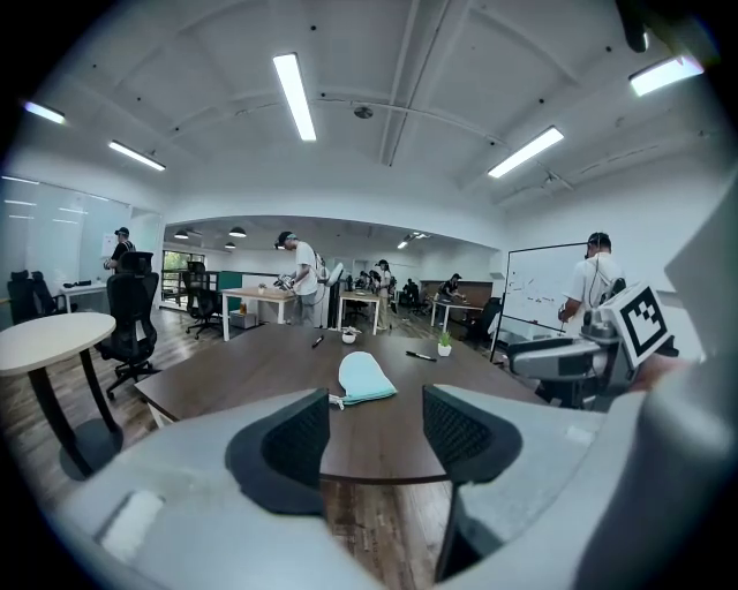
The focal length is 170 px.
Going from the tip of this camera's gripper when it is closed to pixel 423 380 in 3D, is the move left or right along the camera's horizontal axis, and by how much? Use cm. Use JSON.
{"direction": "right", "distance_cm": 15.5}

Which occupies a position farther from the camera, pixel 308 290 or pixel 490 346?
pixel 490 346

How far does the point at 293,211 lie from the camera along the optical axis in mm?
2741

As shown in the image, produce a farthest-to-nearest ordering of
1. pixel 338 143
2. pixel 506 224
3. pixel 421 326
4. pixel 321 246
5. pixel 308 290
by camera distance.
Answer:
1. pixel 321 246
2. pixel 421 326
3. pixel 506 224
4. pixel 338 143
5. pixel 308 290

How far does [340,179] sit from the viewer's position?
272.2 centimetres

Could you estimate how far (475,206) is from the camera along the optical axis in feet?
9.786

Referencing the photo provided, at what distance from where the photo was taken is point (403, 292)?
17.888 feet

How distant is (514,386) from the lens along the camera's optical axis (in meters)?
0.487

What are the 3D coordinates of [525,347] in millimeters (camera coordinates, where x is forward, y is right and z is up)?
(191, 206, -65)

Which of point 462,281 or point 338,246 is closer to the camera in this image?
point 462,281

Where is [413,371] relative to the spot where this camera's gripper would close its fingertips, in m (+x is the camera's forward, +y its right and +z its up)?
(0.489, 0.133, -0.206)

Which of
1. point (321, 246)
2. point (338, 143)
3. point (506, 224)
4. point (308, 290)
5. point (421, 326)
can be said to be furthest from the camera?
point (321, 246)

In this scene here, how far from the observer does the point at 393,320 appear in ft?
14.853

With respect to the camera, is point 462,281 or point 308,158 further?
point 462,281

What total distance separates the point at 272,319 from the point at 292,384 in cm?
294.9

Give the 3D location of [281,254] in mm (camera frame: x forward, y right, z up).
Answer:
(4665, -2718, 1360)

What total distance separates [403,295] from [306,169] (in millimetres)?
4210

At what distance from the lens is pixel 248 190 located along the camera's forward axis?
2575 millimetres

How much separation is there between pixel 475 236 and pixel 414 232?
4.035 feet

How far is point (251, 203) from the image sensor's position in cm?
263.1

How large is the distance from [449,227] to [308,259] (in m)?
2.551

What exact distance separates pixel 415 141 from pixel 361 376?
326.4cm

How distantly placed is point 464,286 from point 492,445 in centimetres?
484.8

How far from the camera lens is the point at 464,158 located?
2.262 meters

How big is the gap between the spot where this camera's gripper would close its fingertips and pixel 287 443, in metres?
0.070

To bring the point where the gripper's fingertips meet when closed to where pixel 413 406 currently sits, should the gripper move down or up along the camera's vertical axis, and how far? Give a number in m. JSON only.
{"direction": "down", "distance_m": 0.223}

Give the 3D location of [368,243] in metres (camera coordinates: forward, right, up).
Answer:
(5.185, -0.191, 1.741)
